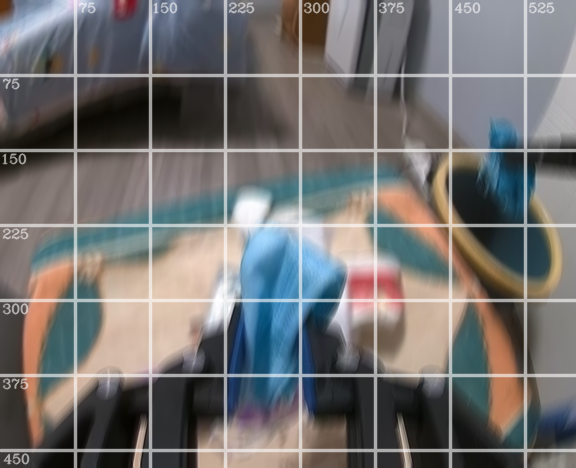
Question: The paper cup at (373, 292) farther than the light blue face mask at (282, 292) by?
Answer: around 14.7 cm

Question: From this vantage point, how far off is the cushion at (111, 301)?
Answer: around 24.2 cm

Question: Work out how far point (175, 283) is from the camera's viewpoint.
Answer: around 26.5 cm

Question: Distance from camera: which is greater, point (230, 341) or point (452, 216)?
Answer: point (452, 216)

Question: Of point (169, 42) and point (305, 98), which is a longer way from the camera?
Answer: point (305, 98)

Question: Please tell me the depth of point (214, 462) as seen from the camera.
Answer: around 16.8 cm

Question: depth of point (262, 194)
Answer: around 32.4 cm

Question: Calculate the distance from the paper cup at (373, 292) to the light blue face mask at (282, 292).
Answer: around 17.1 cm

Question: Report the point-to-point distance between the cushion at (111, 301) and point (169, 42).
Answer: around 69.2 cm

